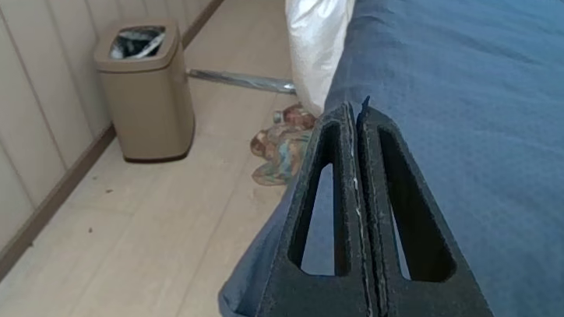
1. What's the real length of the bin, longest dimension?
298 millimeters
